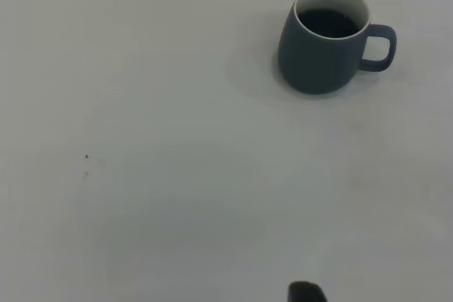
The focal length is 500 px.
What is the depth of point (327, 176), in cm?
54.1
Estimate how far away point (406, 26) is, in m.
0.633
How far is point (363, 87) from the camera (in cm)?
59.2
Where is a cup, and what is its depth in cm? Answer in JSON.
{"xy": [321, 57], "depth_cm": 52.9}
